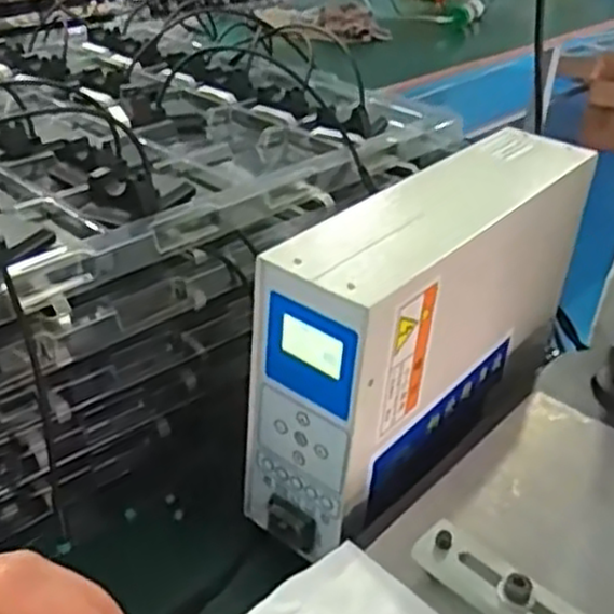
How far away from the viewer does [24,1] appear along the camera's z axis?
1.342 m

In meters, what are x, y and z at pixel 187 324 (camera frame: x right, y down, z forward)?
(-0.084, 0.012, 0.556)

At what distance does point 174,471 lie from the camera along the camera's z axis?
591 millimetres

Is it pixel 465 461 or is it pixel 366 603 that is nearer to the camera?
pixel 366 603

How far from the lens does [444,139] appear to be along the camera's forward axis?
700mm

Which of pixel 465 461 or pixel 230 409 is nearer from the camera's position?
pixel 465 461

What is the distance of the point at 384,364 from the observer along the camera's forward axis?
0.460 m

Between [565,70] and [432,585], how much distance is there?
8.258 feet

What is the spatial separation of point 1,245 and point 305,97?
0.344 meters

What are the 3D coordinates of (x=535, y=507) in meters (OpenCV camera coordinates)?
(0.135, 0.118, 0.492)

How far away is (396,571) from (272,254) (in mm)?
188

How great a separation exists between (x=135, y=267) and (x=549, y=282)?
345 millimetres

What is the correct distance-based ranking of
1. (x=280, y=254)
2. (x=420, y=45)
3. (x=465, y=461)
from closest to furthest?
1. (x=280, y=254)
2. (x=465, y=461)
3. (x=420, y=45)

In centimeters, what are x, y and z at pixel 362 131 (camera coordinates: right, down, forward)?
(4.5, -14.5, 65.5)

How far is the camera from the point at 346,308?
0.436 metres

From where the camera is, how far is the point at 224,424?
0.633 m

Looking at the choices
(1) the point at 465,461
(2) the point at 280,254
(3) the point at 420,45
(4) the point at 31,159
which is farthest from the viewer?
(3) the point at 420,45

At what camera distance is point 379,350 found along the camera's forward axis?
1.475 ft

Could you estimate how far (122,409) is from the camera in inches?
21.24

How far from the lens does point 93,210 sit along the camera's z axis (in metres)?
0.524

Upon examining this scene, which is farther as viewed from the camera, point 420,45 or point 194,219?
point 420,45

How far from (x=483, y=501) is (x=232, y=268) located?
0.222m

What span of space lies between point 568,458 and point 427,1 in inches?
60.39
